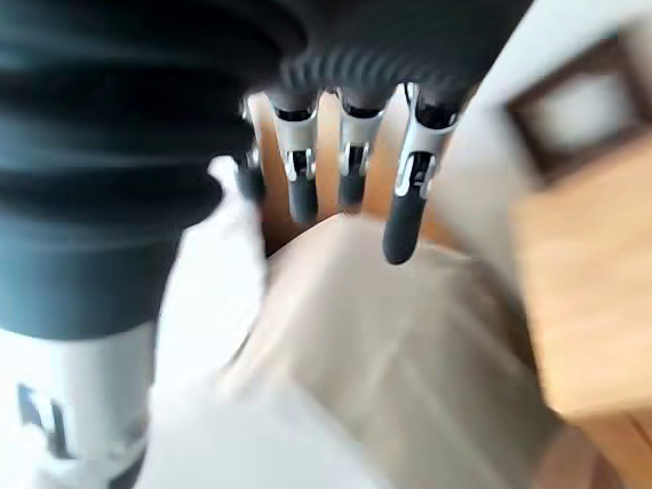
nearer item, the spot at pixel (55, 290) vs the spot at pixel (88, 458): the spot at pixel (55, 290)
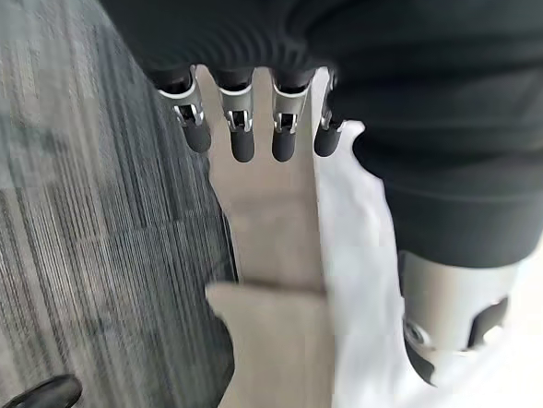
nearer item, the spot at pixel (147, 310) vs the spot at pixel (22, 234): the spot at pixel (22, 234)
